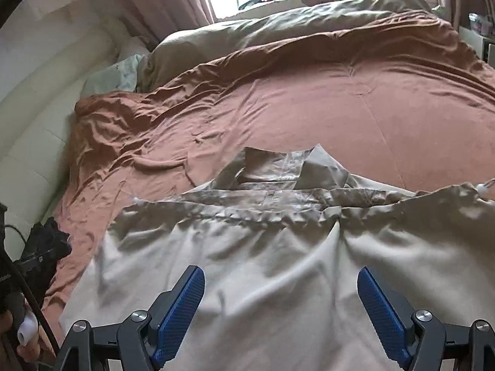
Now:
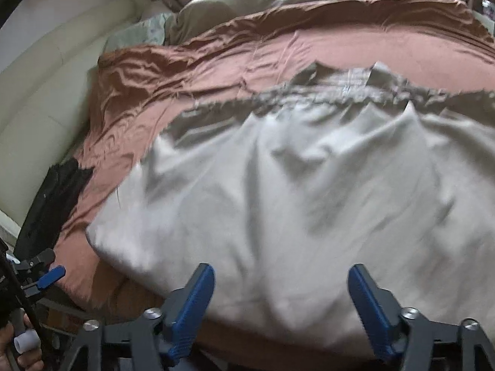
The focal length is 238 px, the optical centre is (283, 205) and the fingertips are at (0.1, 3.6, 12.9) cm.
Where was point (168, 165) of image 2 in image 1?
[112, 272]
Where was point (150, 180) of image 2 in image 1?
[100, 283]
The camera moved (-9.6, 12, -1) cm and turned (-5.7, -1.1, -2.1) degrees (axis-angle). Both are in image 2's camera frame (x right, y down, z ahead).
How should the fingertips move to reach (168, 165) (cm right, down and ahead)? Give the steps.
Same point in image 1: (112, 272)
Lens distortion: too large to triangulate
Depth by eye ≈ 29.4 cm
Right of the camera ≈ -15.7 cm
Down from the camera ≈ -5.5 cm
Offset = (right, down, depth) - fingertips = (-15.7, -5.5, 29.4) - (0.1, 3.6, 12.9) = (-15.8, -9.1, 16.5) cm
Between the fingers? no
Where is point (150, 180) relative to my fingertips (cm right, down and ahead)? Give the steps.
Same point in image 1: (100, 283)
Lens distortion: too large to triangulate
Depth by eye ≈ 28.9 cm
Right of the camera ≈ -18.4 cm
Down from the camera ≈ -3.5 cm
Offset = (right, down, depth) - fingertips = (-18.4, -3.5, 28.9) - (0.1, 3.6, 12.9) = (-18.5, -7.1, 16.0) cm
Between the fingers? no
